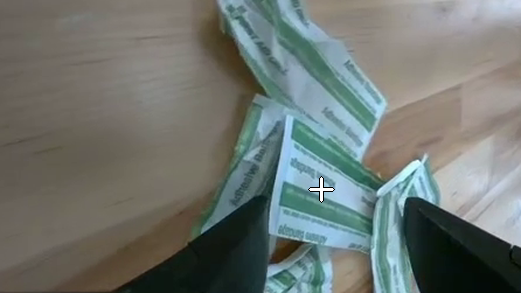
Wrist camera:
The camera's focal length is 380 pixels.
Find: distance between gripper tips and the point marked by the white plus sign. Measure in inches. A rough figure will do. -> 1 inch
